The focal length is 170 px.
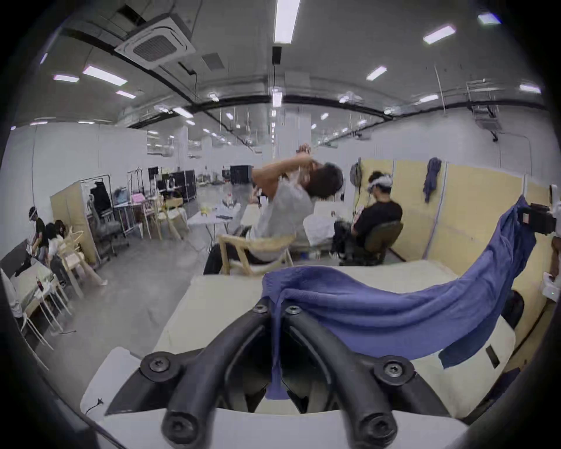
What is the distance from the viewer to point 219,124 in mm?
6859

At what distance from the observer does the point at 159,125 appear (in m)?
5.633

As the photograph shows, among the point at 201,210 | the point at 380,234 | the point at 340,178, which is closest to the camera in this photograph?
the point at 340,178

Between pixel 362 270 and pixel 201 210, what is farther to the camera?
pixel 201 210

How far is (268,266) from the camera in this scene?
1.211m

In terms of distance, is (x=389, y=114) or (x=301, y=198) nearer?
(x=301, y=198)

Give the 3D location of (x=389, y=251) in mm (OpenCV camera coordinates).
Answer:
(1661, 396, 2189)

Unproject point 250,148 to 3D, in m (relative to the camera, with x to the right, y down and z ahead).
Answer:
(-1.491, -3.787, 7.498)

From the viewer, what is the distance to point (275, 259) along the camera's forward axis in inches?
48.86

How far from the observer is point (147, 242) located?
2.485m

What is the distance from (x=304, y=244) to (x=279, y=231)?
3.499 feet

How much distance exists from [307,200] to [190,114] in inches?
245.99

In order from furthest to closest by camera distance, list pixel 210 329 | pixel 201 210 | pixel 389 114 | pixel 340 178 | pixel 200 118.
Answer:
pixel 200 118 → pixel 389 114 → pixel 201 210 → pixel 340 178 → pixel 210 329

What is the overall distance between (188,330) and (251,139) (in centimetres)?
825.4

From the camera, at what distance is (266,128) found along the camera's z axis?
7184 millimetres

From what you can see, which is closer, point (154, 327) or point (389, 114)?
point (154, 327)

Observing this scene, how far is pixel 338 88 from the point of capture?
521.1 cm

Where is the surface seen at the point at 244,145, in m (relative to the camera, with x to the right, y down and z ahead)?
(-1.769, -3.916, 7.457)

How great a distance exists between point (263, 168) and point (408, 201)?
2068 millimetres

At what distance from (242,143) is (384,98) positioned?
7.472 m

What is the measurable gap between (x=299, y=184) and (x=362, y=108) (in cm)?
665.5

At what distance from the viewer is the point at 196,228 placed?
320.0 centimetres

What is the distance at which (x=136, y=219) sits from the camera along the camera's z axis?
2865 mm
